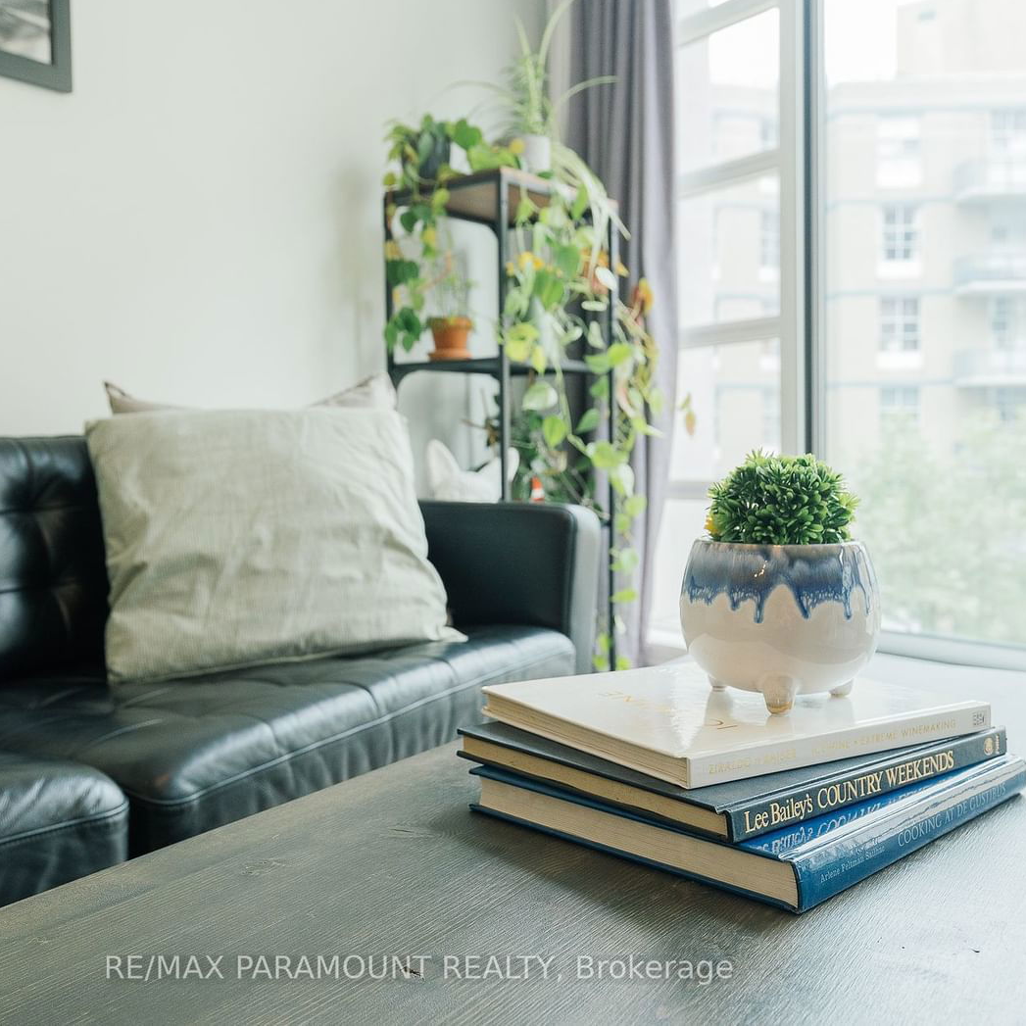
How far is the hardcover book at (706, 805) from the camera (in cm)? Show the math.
Edge pixels: (461, 750), (1003, 757)
Physical size ≈ 36.6 cm
Size in pixels = sqrt((1003 - 461)^2 + (757 - 750)^2) = 542 px
Focal length ≈ 1060 px
Depth = focal length * physical size / size in pixels = 1060 * 36.6 / 542 = 71.6 cm
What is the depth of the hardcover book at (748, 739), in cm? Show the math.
Edge pixels: (483, 714), (991, 714)
Physical size ≈ 36.9 cm
Size in pixels = 991 - 483 = 508 px
Depth = focal length * physical size / size in pixels = 1060 * 36.9 / 508 = 77.0 cm
